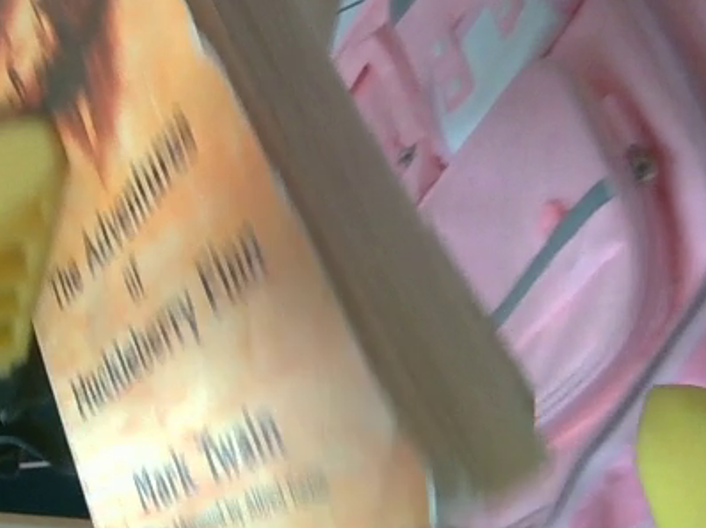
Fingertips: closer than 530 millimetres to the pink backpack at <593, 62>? yes
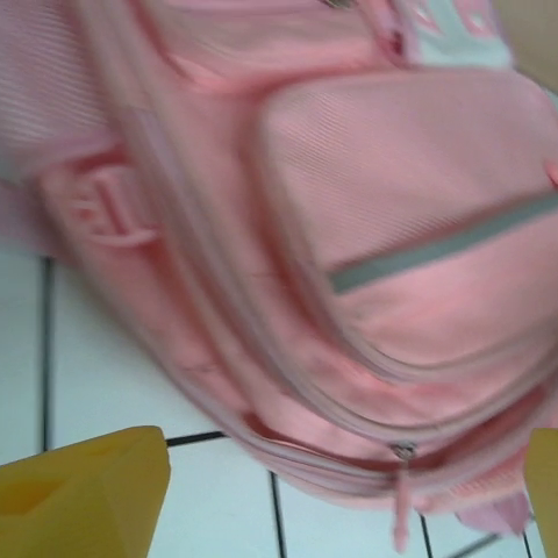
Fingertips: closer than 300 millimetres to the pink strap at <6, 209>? yes
